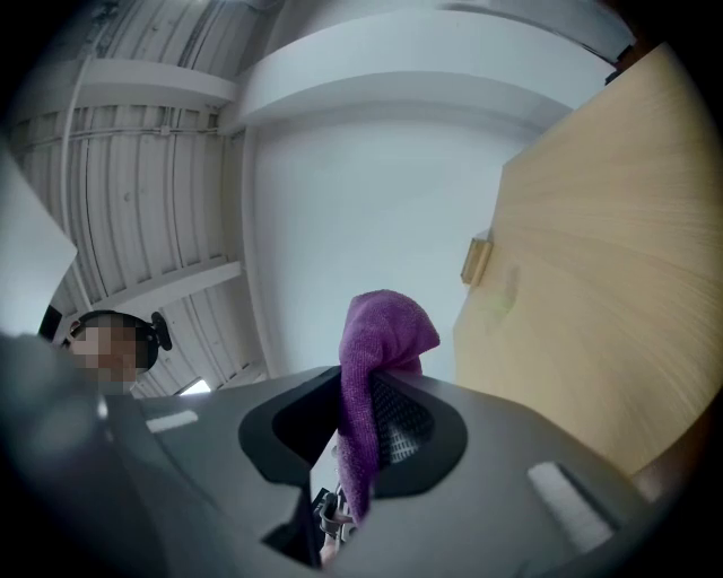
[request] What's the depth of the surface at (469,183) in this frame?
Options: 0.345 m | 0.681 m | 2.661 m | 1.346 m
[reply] 0.681 m
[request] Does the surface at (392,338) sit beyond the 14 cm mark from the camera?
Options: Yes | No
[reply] No
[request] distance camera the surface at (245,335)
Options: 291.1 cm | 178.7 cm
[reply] 178.7 cm
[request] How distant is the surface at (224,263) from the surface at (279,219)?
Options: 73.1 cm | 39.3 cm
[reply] 73.1 cm
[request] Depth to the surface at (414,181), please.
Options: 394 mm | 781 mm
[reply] 781 mm
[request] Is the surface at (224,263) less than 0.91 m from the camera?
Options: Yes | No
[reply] No
